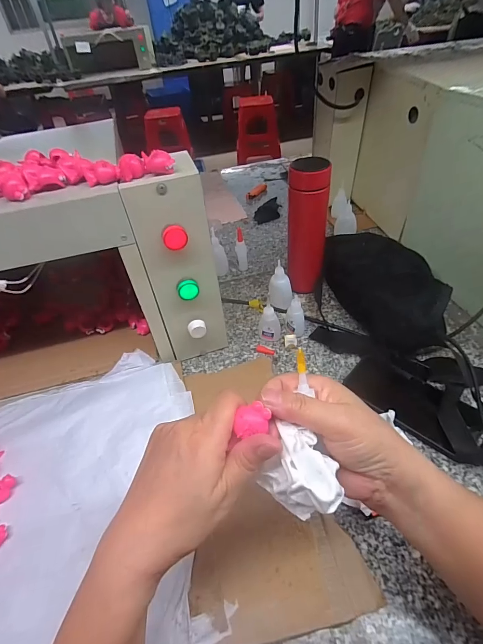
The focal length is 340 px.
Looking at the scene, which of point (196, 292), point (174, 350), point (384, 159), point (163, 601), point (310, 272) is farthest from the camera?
point (384, 159)

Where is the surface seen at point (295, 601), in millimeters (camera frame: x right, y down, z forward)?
(50, 258, 312)

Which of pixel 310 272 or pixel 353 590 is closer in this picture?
pixel 353 590

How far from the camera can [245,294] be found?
655 millimetres

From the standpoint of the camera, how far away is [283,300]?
0.587 meters

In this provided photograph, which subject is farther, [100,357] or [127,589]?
[100,357]

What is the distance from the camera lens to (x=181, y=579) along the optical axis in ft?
1.056

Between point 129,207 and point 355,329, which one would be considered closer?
point 129,207

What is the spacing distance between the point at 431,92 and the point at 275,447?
25.17 inches

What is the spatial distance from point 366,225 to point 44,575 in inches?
32.26

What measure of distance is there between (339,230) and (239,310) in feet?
1.014

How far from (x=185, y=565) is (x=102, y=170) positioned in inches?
15.89

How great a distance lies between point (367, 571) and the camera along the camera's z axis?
328mm

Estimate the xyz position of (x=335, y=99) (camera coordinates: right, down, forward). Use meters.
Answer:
(0.191, -0.452, 0.685)

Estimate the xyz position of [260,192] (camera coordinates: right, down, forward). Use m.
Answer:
(0.054, -0.368, 0.963)

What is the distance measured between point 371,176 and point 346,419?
0.718 metres

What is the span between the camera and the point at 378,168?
2.453 feet

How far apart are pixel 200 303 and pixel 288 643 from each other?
367 mm

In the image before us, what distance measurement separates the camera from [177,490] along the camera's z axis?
7.95 inches

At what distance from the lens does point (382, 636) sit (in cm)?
29.6

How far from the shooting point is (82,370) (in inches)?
20.63

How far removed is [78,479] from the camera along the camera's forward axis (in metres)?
0.407

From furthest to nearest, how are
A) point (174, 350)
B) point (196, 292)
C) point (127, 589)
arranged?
1. point (174, 350)
2. point (196, 292)
3. point (127, 589)
